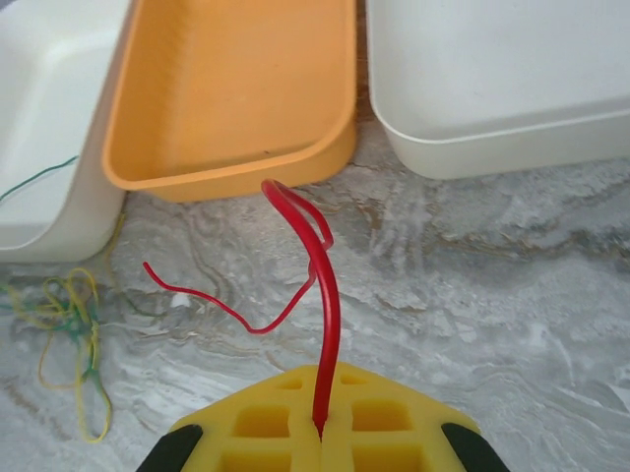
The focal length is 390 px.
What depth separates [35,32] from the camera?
1.831ft

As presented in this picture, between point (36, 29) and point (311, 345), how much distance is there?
0.614 m

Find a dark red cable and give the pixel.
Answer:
(330,285)

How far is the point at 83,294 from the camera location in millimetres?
409

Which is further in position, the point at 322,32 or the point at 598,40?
the point at 322,32

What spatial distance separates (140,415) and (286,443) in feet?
1.129

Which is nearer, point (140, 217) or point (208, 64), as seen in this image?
point (140, 217)

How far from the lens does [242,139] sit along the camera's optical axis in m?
0.404

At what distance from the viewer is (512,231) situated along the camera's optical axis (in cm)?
29.3

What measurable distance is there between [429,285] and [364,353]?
2.88 inches

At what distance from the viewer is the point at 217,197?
14.73 inches

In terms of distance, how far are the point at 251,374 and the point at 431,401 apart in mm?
275

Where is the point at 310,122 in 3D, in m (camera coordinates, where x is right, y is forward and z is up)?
(-0.006, 0.384, 0.114)

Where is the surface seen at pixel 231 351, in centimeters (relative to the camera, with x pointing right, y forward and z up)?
(-7.3, 33.3, -10.0)

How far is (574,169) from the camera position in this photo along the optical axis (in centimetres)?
29.4

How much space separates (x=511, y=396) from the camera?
258mm

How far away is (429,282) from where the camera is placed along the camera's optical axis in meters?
0.300

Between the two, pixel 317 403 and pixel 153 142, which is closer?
pixel 317 403
